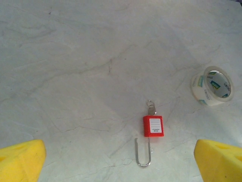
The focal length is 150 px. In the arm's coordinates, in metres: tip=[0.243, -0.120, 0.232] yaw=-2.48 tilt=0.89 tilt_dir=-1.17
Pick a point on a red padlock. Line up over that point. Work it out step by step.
Red padlock: at (153, 126)
Going straight down, the gripper lands at: (84, 152)
Offset right in the image ≈ 0.138 m
Offset up in the image ≈ 0.051 m
Image right, in the arm's axes = (cos(yaw), sin(yaw)) = (cos(-2.48), sin(-2.48)) = (-0.789, -0.614)
Image up, in the arm's axes = (-sin(yaw), cos(yaw)) = (0.614, -0.789)
Move = offset right × image right + offset up × image up = 0.138 × (-0.789, -0.614) + 0.051 × (0.614, -0.789) = (-0.078, -0.125) m
Target = tip + move = (0.243, -0.120) + (-0.078, -0.125) = (0.165, -0.245) m
Distance to move = √((-0.078)² + (-0.125)²) = 0.147 m
Lined up before moving (within 0.02 m)? 0.147 ≥ 0.02, so no
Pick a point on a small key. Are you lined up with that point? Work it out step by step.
Small key: at (151, 108)
Going straight down, the gripper lands at: (84, 152)
Offset right in the image ≈ 0.148 m
Offset up in the image ≈ 0.095 m
Image right, in the arm's axes = (cos(yaw), sin(yaw)) = (cos(-2.48), sin(-2.48)) = (-0.789, -0.614)
Image up, in the arm's axes = (-sin(yaw), cos(yaw)) = (0.614, -0.789)
Move = offset right × image right + offset up × image up = 0.148 × (-0.789, -0.614) + 0.095 × (0.614, -0.789) = (-0.058, -0.166) m
Target = tip + move = (0.243, -0.120) + (-0.058, -0.166) = (0.185, -0.286) m
Distance to move = √((-0.058)² + (-0.166)²) = 0.176 m
Lined up (within 0.02 m)? 0.176 ≥ 0.02, so no
